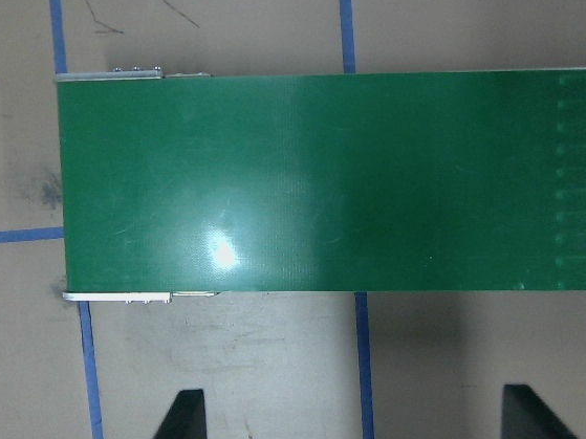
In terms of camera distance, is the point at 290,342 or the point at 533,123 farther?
the point at 290,342

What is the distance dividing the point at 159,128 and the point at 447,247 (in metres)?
0.22

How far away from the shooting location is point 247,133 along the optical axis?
1.117ft

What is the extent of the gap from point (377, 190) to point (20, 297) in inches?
12.96

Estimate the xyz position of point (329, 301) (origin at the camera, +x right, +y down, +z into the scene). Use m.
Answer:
(0.031, 0.069, 0.410)

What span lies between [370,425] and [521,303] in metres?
0.17

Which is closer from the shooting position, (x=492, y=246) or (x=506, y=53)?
(x=492, y=246)

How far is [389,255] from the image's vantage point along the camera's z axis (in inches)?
13.21

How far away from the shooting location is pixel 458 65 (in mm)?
387

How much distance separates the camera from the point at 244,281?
1.136ft

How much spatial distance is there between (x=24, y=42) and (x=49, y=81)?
0.04 m

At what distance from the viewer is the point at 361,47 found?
393mm

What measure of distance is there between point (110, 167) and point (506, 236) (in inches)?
11.08

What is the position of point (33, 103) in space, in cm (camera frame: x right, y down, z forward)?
(-22.2, -10.0, 42.5)

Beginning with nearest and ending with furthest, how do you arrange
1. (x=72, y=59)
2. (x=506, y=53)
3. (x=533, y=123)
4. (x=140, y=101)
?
(x=533, y=123)
(x=140, y=101)
(x=506, y=53)
(x=72, y=59)

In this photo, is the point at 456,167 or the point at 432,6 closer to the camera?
the point at 456,167

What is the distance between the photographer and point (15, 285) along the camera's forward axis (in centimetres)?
43.8

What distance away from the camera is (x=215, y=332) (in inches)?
16.62

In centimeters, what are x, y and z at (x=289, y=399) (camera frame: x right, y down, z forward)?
(-0.3, 15.6, 41.9)

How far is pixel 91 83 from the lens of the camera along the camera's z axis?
1.136 feet

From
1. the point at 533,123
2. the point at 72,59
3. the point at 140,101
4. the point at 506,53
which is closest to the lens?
the point at 533,123

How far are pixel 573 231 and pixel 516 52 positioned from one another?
0.505ft

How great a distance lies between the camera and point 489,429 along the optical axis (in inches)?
15.92
